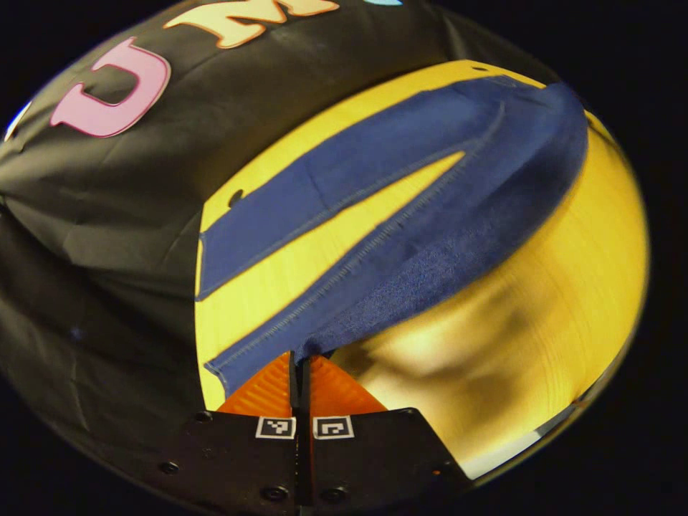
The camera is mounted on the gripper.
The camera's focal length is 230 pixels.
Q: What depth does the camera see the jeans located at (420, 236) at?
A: 23.1 cm.
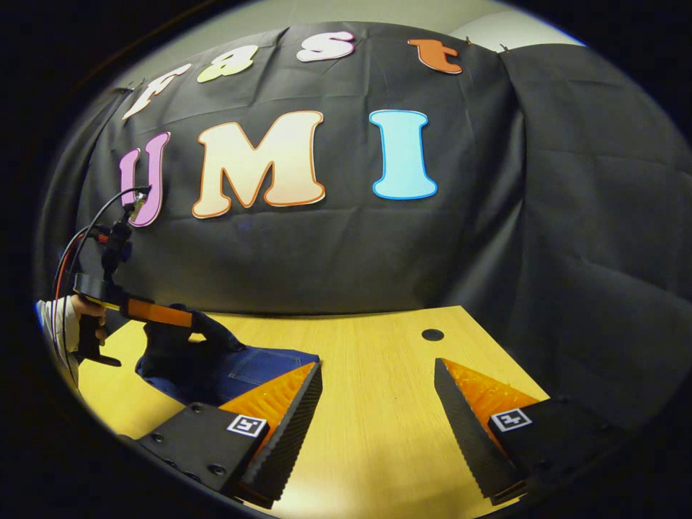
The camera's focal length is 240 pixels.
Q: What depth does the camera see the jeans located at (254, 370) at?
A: 36.3 cm.
